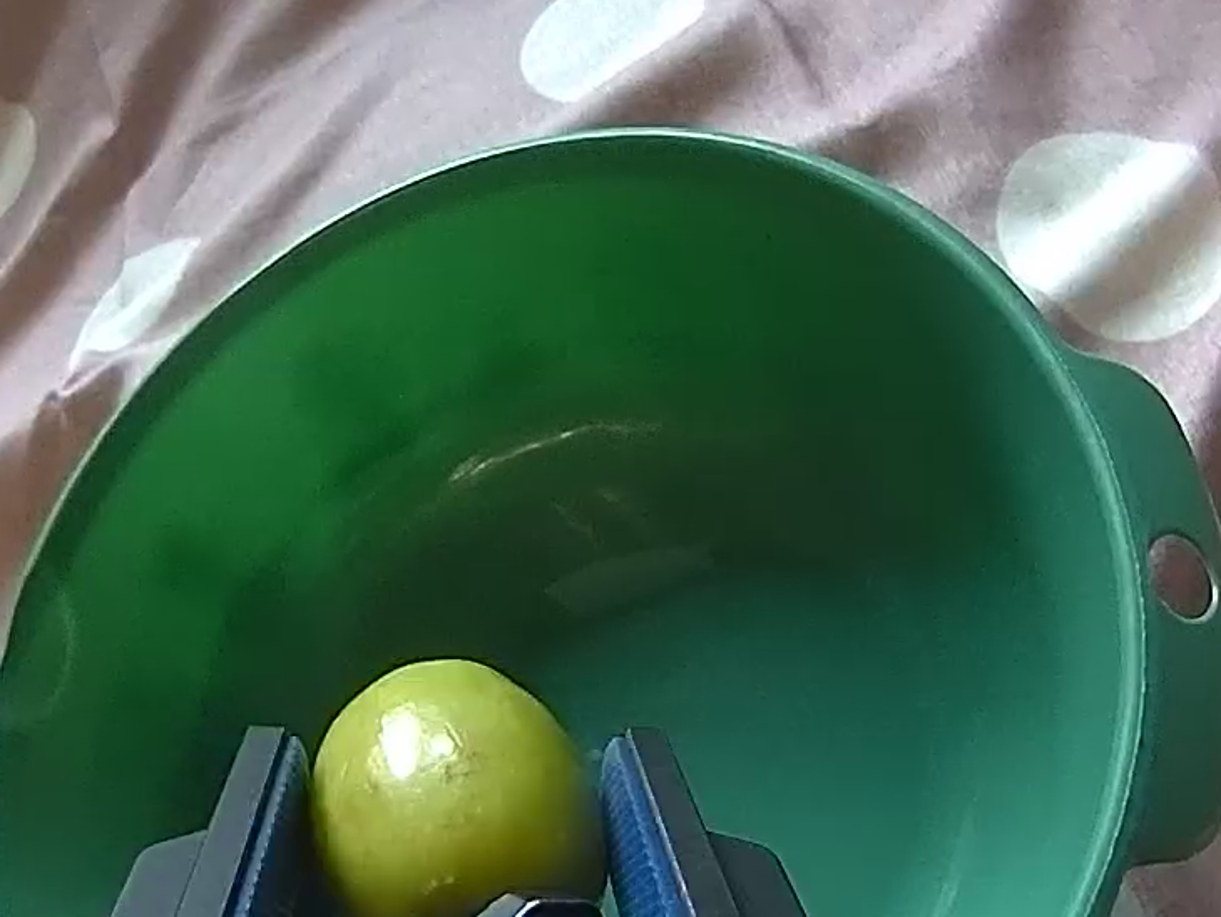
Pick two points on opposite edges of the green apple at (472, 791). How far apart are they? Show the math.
Physical size: about 3.1 cm
Edge pixels: (316, 850), (574, 753)
Size in pixels = sqrt((574 - 316)^2 + (850 - 753)^2) = 276 px
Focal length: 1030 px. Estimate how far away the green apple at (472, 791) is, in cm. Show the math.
Depth = focal length * physical size / size in pixels = 1030 * 3.1 / 276 = 11.6 cm
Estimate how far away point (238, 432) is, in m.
0.229
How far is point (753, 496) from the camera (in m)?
0.214
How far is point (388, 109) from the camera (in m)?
0.351
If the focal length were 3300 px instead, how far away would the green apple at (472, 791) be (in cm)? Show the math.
Depth = focal length * physical size / size in pixels = 3300 * 3.1 / 276 = 37.1 cm
